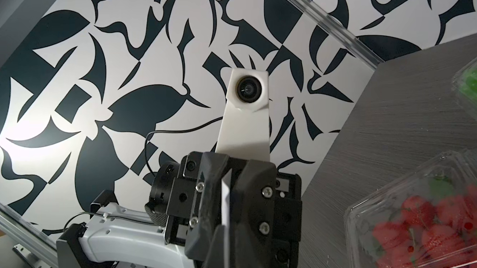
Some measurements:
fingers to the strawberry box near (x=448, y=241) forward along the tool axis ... 112 millimeters
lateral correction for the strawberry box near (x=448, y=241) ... Right
